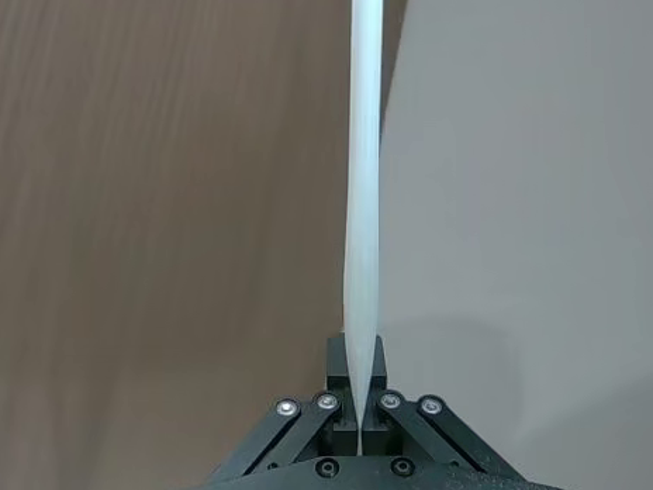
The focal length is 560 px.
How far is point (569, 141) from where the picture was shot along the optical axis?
54.3cm

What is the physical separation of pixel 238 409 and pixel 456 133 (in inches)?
15.22

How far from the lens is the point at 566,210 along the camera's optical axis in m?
0.559

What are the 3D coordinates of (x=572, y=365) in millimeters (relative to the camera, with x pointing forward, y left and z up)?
(570, -252, -123)

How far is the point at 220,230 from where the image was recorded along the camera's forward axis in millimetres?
485

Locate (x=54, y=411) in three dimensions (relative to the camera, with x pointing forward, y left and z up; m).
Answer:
(0.370, 0.179, -0.109)

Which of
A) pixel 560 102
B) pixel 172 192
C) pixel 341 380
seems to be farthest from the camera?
pixel 560 102

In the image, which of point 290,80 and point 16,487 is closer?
point 16,487

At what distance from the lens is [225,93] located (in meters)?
0.443

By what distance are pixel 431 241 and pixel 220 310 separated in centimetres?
28.5

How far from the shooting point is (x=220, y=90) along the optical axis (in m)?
0.437

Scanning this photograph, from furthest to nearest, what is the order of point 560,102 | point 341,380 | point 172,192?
1. point 560,102
2. point 172,192
3. point 341,380

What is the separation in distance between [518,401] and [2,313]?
51.5 cm

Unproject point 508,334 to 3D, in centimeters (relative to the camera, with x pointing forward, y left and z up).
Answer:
(61.7, -20.2, -9.9)

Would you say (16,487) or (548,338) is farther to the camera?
(548,338)

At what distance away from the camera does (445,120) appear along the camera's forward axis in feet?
2.090

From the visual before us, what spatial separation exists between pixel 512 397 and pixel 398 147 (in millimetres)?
325

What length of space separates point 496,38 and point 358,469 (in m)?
0.551

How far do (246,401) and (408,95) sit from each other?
0.398 meters

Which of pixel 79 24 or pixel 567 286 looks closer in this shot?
pixel 79 24

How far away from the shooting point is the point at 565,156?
55.2cm

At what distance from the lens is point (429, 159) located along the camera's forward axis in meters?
0.669

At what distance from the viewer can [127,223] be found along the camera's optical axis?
0.384 meters
